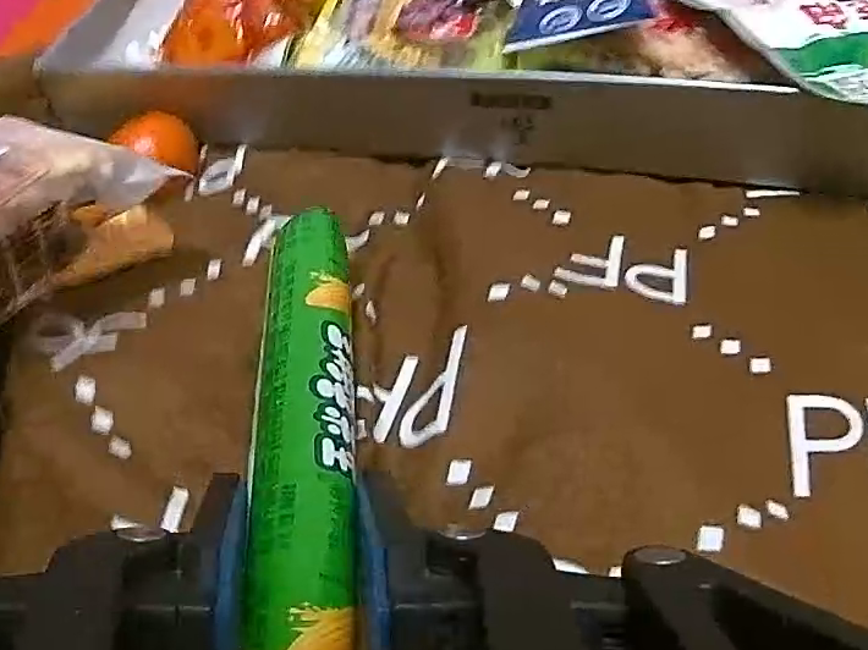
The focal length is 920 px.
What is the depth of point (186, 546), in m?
0.106
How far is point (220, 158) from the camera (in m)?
0.305
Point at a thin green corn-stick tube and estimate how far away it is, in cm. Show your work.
Position in the image: (307, 411)
Endpoints: (247, 473), (355, 481)
Size in pixels = sqrt((355 - 247)^2 + (481 - 473)^2) = 108 px
Physical size: about 1.7 cm
Depth = focal length * physical size / size in pixels = 920 * 1.7 / 108 = 14.5 cm
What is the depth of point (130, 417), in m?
0.194
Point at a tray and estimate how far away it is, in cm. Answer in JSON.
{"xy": [658, 149], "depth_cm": 23.8}
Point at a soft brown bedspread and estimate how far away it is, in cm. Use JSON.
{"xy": [840, 411], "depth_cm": 15.7}
